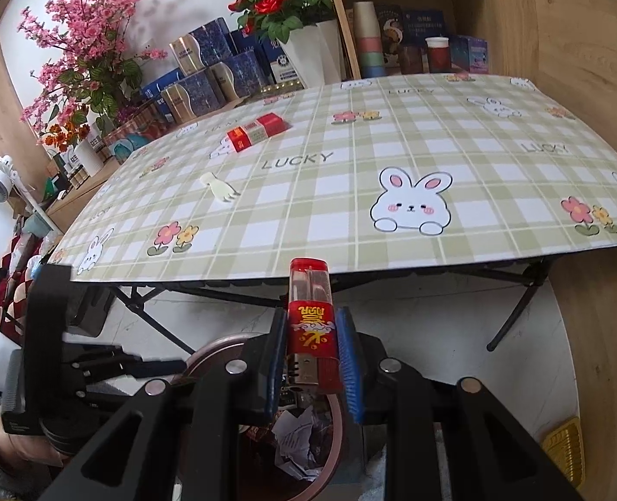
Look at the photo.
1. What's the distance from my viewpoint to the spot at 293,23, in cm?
43.1 cm.
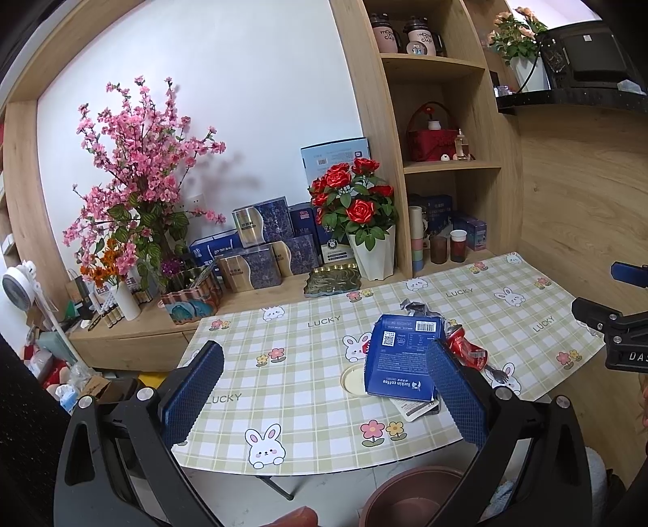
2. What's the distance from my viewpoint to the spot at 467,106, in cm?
71.6 cm.
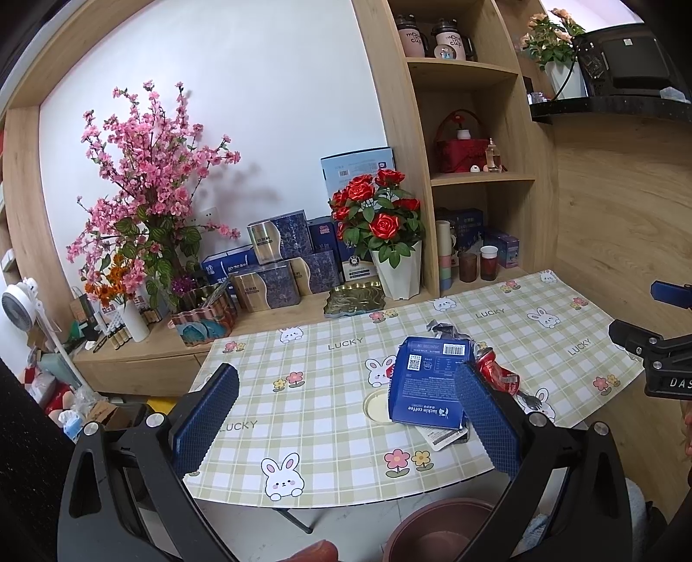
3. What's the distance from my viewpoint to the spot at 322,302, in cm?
98.0 cm.
